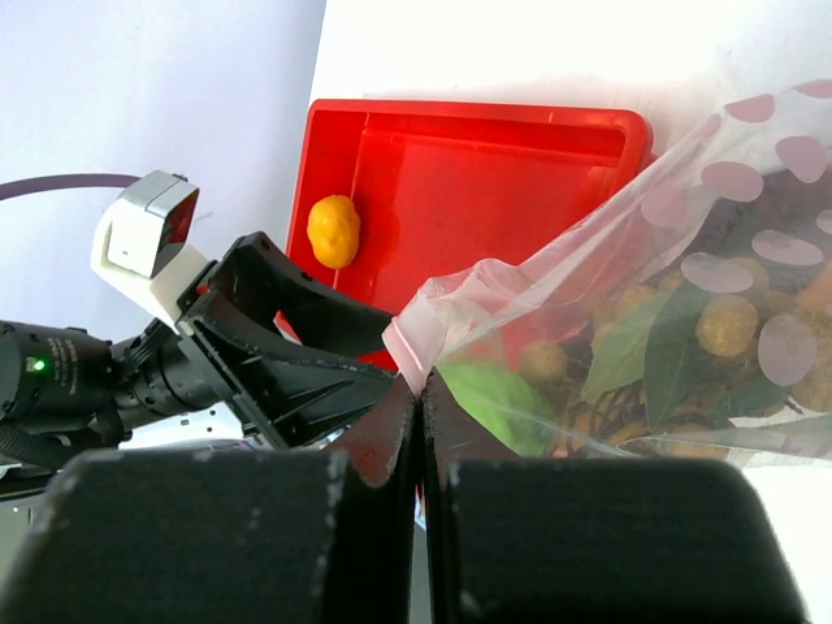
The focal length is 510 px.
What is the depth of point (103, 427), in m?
0.282
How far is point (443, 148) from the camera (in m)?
0.552
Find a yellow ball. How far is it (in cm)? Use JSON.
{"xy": [333, 230], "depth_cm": 60.8}
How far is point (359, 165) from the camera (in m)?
0.661
